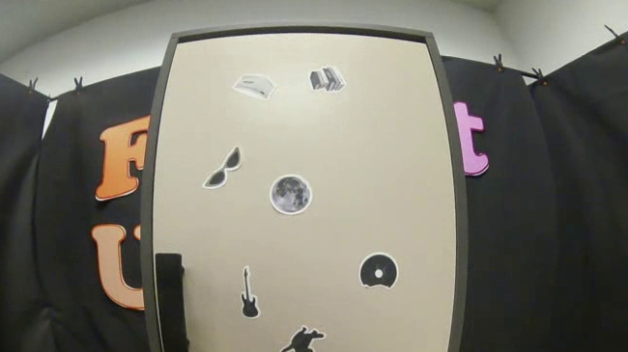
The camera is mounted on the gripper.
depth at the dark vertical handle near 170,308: 275 millimetres
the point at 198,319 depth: 300 millimetres
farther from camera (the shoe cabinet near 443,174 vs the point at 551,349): The point at 551,349
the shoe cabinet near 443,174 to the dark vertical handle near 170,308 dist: 348 millimetres
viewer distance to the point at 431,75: 387 millimetres
